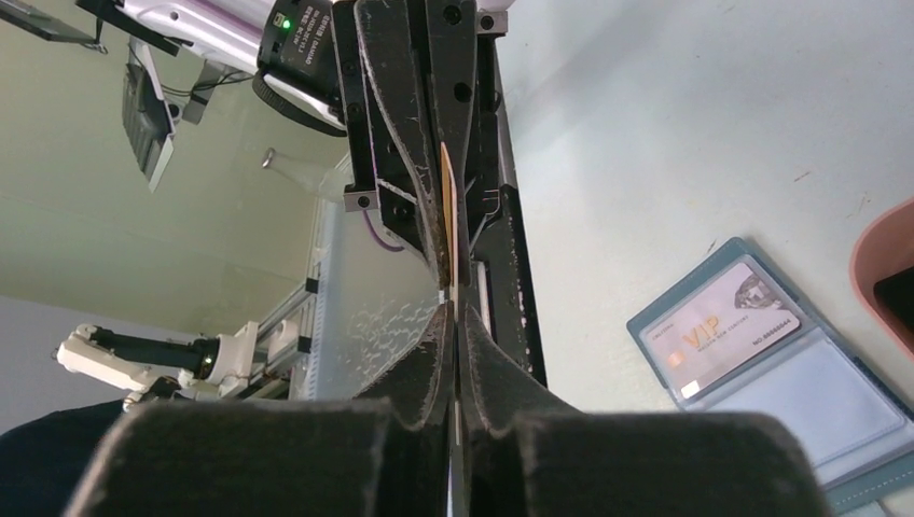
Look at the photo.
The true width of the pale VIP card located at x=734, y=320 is 5.3 cm.
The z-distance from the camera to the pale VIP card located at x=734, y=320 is 29.9 cm.
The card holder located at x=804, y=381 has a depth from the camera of 26.4 cm.
